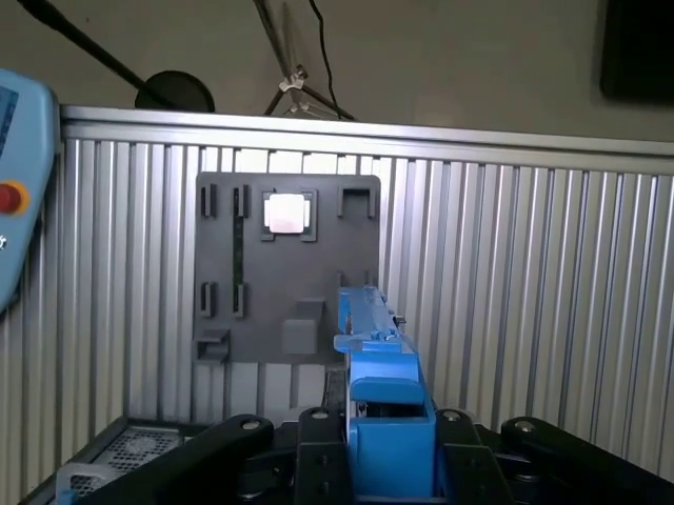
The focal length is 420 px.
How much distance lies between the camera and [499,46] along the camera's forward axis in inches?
49.63

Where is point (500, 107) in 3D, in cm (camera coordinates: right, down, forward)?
(50.2, -46.1, 126.7)

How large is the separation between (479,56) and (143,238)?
1.186 metres

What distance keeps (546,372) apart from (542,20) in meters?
1.225

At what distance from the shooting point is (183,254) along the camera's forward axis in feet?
1.542

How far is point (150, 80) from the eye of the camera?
1.210 m

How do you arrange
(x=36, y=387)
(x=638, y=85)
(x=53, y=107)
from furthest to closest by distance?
(x=638, y=85)
(x=36, y=387)
(x=53, y=107)

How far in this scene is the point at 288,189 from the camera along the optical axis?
45.9 cm

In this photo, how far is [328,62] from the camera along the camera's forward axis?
1.250m

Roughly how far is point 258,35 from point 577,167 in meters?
1.086

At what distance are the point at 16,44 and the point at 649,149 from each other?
162.6cm

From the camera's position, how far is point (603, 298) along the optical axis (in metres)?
0.481

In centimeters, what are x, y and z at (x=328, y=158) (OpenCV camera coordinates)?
(-0.9, -11.3, 47.0)

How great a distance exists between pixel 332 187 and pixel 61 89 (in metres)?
1.236

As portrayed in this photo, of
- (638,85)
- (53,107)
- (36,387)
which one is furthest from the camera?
(638,85)

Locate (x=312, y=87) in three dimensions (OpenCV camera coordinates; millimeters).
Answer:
(-72, -513, 1250)

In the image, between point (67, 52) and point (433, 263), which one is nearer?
point (433, 263)

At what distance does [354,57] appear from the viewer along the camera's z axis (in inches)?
49.26

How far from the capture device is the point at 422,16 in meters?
1.250

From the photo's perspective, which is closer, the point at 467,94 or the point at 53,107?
the point at 53,107

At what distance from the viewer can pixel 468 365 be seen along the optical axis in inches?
18.98

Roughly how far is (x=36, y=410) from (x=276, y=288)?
0.314 meters

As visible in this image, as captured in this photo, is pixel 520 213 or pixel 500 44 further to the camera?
pixel 500 44
